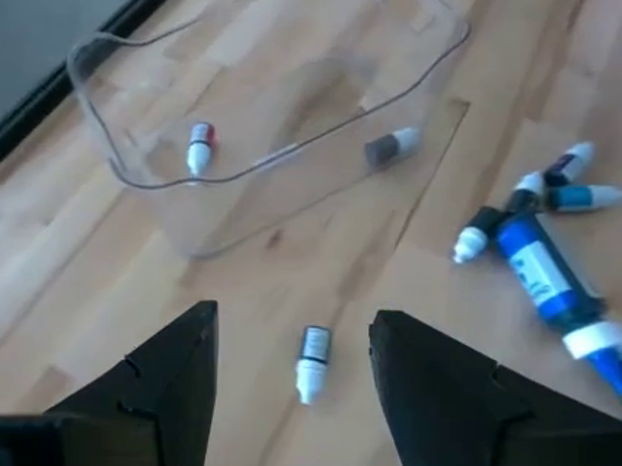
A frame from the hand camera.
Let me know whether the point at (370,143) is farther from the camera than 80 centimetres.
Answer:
No.
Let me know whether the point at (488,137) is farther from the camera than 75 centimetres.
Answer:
No.
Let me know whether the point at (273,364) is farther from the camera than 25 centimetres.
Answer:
Yes.
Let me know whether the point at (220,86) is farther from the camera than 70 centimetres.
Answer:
No.
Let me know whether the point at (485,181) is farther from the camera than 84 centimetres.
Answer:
No.
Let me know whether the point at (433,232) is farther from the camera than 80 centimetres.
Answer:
No.
